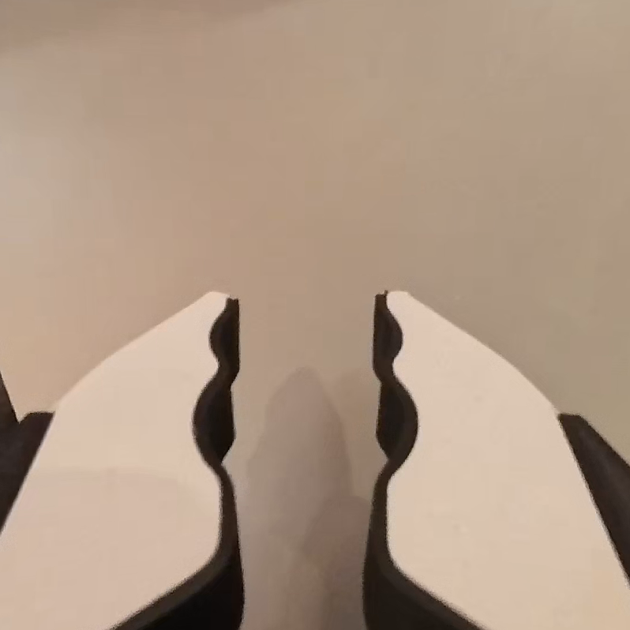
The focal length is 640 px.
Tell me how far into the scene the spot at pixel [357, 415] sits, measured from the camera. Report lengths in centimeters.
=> That's 19 cm.
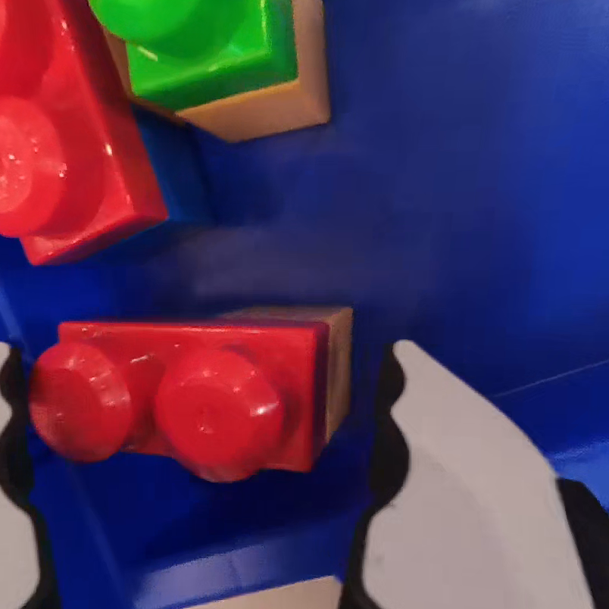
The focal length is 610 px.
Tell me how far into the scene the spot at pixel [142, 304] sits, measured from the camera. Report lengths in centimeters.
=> That's 20 cm.
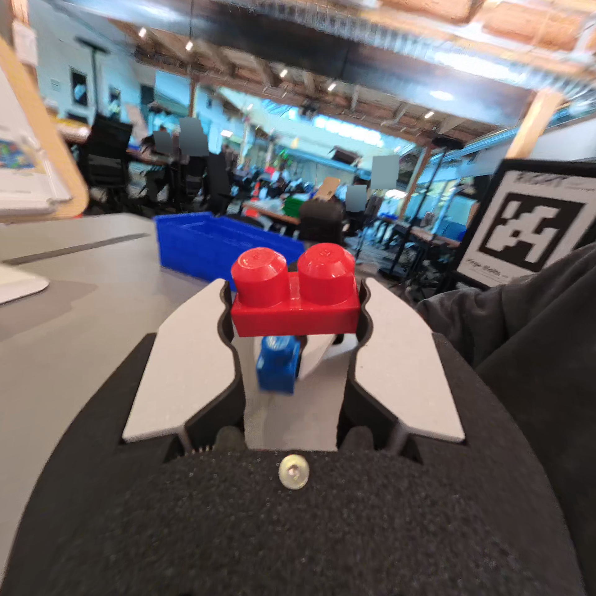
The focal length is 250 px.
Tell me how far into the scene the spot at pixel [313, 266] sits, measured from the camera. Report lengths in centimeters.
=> That's 11 cm.
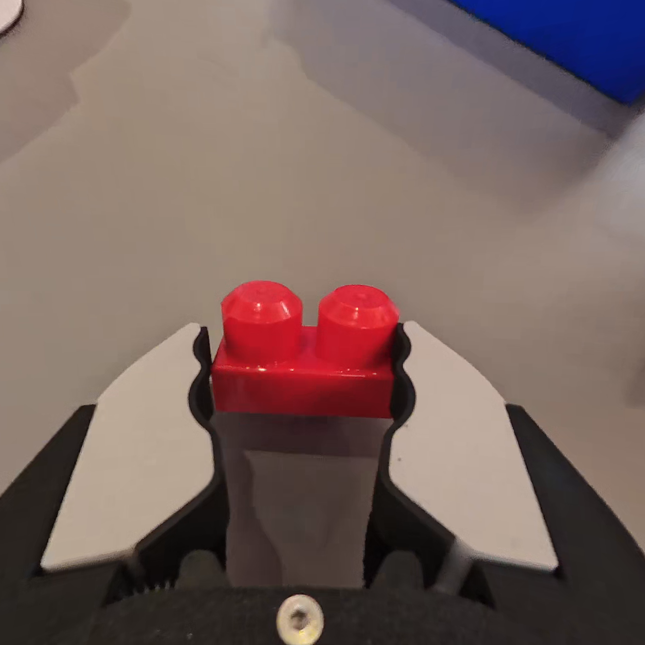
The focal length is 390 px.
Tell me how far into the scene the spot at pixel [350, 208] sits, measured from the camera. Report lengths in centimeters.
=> That's 20 cm.
